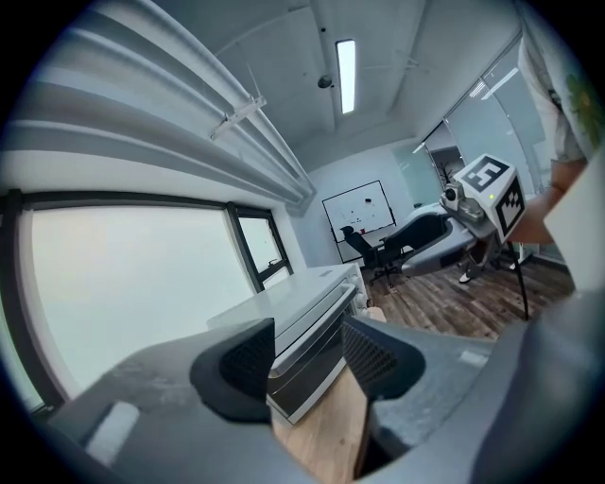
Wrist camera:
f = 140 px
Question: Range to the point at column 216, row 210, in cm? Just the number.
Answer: 133.7

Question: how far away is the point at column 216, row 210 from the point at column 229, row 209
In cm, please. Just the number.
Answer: 14.8

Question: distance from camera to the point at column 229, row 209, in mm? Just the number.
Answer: 1442

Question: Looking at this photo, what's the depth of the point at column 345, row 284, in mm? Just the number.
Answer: 367

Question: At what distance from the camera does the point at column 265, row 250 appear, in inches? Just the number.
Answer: 79.4

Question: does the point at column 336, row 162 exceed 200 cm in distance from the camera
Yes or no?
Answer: yes

